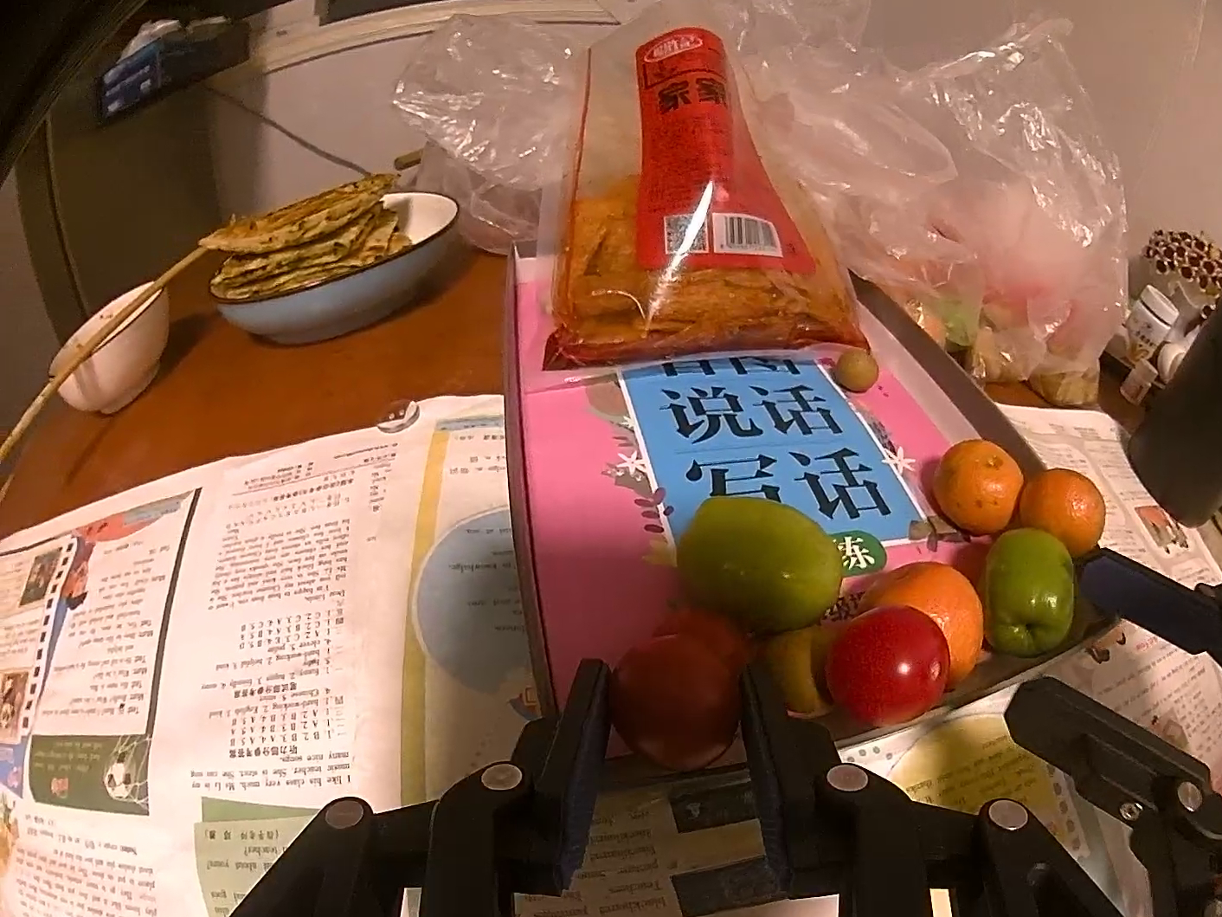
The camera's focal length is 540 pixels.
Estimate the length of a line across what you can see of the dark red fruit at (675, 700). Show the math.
True size ≈ 2.9 cm
Edge pixels: (672, 769), (678, 635)
Size in pixels = √((678 - 672)² + (769 - 635)²) = 134 px
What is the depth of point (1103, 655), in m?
0.193
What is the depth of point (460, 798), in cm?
7.0
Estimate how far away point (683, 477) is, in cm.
20.9
